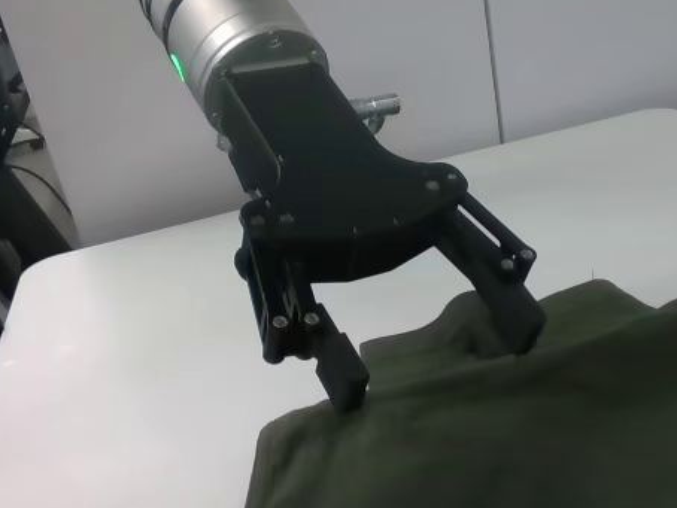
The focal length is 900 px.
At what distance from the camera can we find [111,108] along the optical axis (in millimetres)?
781

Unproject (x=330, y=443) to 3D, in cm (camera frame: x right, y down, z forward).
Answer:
(-0.4, 9.8, 47.4)

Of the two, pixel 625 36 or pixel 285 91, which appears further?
pixel 625 36

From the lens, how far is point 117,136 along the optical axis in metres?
0.792

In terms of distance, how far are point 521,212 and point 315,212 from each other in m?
0.417

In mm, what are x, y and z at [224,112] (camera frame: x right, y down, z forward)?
(-44, -54, 347)

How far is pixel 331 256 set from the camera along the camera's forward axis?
29.6 cm

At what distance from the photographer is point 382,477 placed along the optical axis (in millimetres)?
444

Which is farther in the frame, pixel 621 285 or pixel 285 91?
pixel 621 285

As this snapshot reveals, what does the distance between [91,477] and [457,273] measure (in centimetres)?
26.8

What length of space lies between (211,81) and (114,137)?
1.518 feet

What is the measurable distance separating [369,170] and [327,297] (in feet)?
1.053

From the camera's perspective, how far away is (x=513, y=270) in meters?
0.299

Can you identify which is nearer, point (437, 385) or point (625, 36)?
point (437, 385)

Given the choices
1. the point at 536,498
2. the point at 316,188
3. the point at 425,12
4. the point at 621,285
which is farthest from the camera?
the point at 425,12

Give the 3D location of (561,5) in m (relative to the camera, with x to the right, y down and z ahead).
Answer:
(0.200, -0.223, 0.800)

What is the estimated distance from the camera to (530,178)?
74.0 cm

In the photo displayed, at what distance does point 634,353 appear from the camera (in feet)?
1.584

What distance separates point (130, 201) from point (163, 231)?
51 mm

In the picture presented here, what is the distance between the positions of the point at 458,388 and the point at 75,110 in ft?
1.484

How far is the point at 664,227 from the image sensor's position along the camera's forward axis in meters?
0.619

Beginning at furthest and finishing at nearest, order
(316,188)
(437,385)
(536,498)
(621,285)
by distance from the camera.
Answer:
1. (621,285)
2. (437,385)
3. (536,498)
4. (316,188)

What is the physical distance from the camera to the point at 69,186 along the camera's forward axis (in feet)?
2.645
